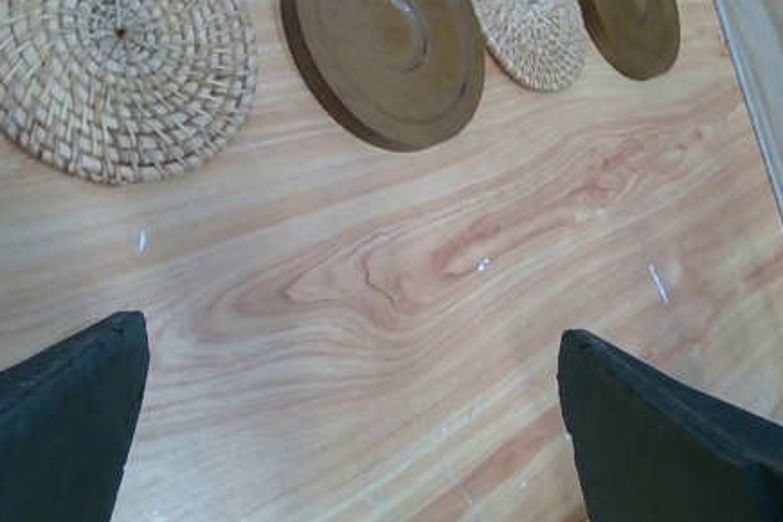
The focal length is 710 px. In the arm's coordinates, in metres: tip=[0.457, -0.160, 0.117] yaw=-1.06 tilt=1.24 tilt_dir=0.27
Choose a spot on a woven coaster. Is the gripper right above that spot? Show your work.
Woven coaster: at (96, 29)
Spot straight below the gripper: (166, 373)
Gap right in the picture ≈ -0.040 m
Gap up in the picture ≈ 0.107 m
Picture right, in the arm's axes = (cos(yaw), sin(yaw)) = (cos(-1.06), sin(-1.06)) = (0.489, -0.872)
Picture up, in the arm's axes = (-sin(yaw), cos(yaw)) = (0.872, 0.489)
Move = gap right · picture right + gap up · picture up = -0.040 · (0.489, -0.872) + 0.107 · (0.872, 0.489) = (0.074, 0.087) m
New position = tip + move = (0.457, -0.160) + (0.074, 0.087) = (0.531, -0.073) m
Distance to move = √(0.074² + 0.087²) = 0.114 m
Lined up (within 0.02 m)? 0.114 ≥ 0.02, so no
